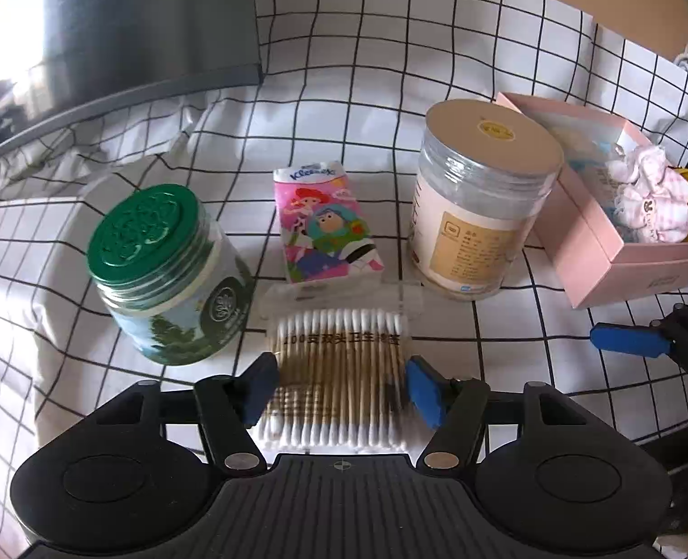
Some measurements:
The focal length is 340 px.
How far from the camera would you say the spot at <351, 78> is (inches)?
It's about 10.6 in away.

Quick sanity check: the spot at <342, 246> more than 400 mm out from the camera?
no

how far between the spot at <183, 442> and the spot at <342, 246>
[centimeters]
They're about 14.1 cm apart.

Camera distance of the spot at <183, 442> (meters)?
Around 0.144 m.

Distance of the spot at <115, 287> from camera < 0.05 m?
no

